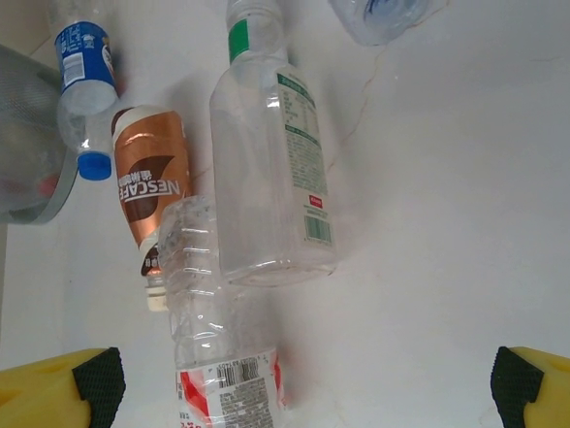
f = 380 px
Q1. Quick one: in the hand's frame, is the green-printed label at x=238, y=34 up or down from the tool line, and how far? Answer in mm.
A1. Up by 77 mm.

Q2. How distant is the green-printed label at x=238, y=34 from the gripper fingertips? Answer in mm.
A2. Roughly 235 mm.

